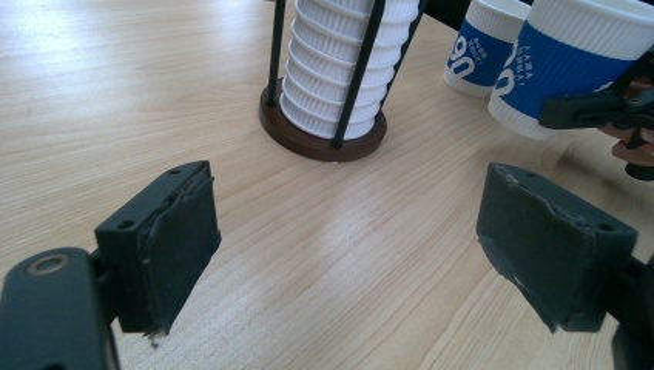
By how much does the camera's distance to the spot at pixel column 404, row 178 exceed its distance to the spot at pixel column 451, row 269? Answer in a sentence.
The distance from the camera to the spot at pixel column 404, row 178 minus the distance to the spot at pixel column 451, row 269 comes out to 5.0cm.

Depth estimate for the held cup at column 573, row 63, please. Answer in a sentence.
Relative to the camera, the held cup at column 573, row 63 sits at a depth of 21.1cm.

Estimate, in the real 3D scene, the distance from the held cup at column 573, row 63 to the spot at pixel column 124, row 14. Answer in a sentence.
The straight-line distance between the held cup at column 573, row 63 and the spot at pixel column 124, row 14 is 38.8cm.

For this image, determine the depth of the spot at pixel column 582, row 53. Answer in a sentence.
The depth at the spot at pixel column 582, row 53 is 20.6cm.

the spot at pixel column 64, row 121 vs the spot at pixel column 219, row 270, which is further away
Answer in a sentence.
Of the spot at pixel column 64, row 121 and the spot at pixel column 219, row 270, the more remote from the camera is the spot at pixel column 64, row 121.

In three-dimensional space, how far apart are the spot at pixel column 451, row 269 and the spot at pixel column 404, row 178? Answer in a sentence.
The spot at pixel column 451, row 269 and the spot at pixel column 404, row 178 sit about 7.9cm from each other.

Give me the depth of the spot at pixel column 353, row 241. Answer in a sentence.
The distance from the camera to the spot at pixel column 353, row 241 comes out to 20.8cm.

